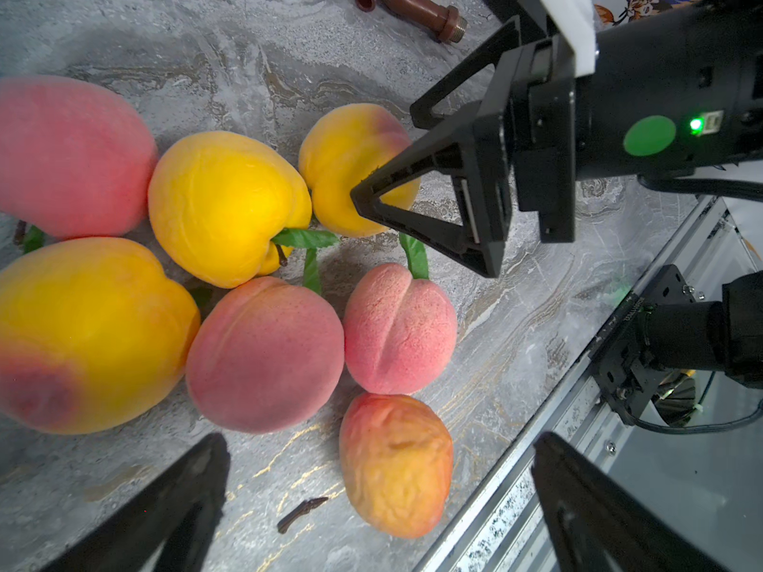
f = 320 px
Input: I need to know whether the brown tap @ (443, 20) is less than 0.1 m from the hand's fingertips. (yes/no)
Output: no
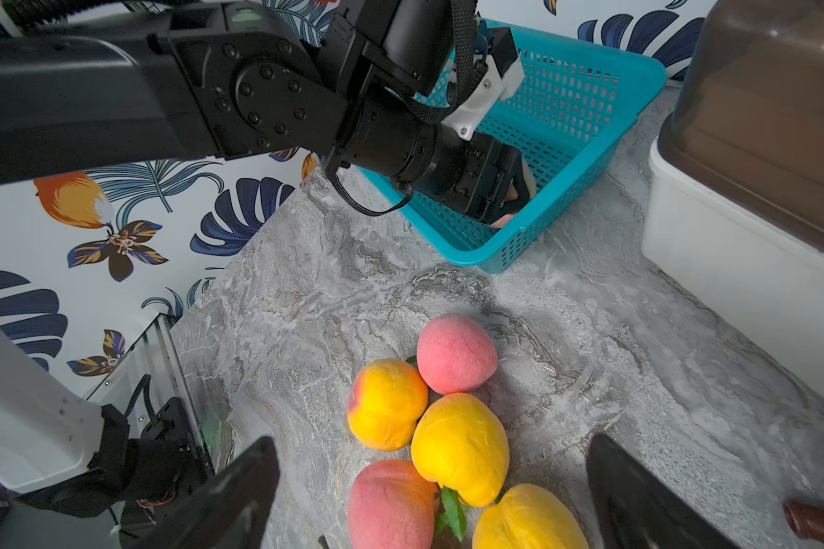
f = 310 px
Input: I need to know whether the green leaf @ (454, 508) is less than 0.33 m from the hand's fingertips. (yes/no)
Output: yes
